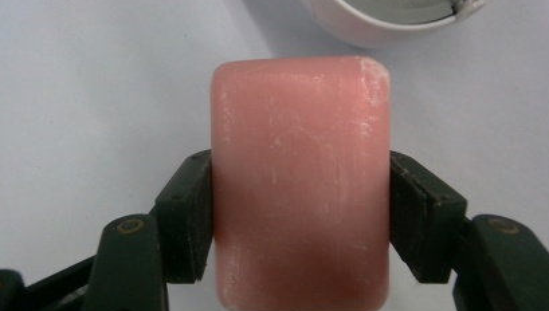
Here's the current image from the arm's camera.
Now determine: the pink soap bar at [301, 182] or the surface at [189, 81], which is farther from the camera?
Answer:
surface at [189, 81]
Looking at this photo, what's the depth of the surface at [273, 296]? Use meters. Just the number.
Answer:
0.081
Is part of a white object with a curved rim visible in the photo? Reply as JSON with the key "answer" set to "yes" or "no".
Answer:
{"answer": "yes"}
How far does the camera sit from the surface at [40, 187]? Use meters. Just the number.
Answer:
0.149
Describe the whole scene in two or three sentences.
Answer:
A pink, rounded rectangular block that looks like a bar of soap sits between two dark gripper fingers. Below it is a plain, pale surface. Part of a white, rounded container shows at the top edge.
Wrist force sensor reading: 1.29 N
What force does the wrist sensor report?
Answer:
1.29 N
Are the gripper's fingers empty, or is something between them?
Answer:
Something is between the fingers.
What distance is there between the surface at [444, 67] and the pink soap bar at [301, 182]? Use meters. Just the number.
Answer:
0.105
